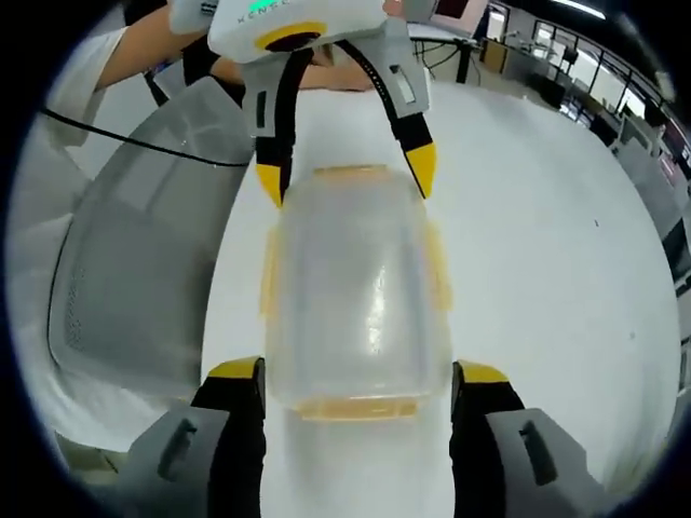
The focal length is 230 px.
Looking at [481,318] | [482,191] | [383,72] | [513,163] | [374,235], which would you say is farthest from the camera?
[513,163]

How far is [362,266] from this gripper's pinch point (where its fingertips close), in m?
0.055

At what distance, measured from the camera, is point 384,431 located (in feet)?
0.495

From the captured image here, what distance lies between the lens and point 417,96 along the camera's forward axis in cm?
10.2

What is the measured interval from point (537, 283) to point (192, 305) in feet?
1.305

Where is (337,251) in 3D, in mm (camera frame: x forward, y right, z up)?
(143, -11, 7)

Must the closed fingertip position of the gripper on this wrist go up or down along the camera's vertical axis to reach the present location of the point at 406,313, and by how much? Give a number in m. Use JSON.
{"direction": "up", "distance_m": 0.027}

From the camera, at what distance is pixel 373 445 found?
145 mm

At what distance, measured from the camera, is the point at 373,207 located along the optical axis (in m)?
0.155

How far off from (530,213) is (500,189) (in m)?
0.054

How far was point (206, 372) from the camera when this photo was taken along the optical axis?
0.583 feet

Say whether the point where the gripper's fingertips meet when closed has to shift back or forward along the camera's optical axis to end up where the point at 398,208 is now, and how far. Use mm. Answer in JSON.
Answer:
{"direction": "forward", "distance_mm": 28}

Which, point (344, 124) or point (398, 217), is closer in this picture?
point (398, 217)

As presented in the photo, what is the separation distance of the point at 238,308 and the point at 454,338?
8.23 inches

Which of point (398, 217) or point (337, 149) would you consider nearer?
point (398, 217)

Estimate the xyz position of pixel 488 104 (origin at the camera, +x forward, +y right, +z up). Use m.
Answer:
(0.392, 0.333, 0.395)

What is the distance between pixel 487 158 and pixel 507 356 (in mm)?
287

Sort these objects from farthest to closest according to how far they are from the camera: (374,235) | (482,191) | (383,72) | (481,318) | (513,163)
(513,163) > (482,191) > (481,318) > (374,235) > (383,72)

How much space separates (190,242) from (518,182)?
464mm

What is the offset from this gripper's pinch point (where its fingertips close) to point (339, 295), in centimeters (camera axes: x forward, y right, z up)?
(0.3, -2.0, 3.7)

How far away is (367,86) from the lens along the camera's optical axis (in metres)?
0.403

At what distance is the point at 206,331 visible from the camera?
19.8 centimetres

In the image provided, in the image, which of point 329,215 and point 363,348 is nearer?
point 363,348

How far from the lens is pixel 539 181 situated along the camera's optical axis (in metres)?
0.265

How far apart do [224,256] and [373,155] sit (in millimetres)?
233

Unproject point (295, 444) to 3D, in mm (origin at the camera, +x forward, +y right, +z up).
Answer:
(148, -51, -158)

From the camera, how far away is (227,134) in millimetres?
292
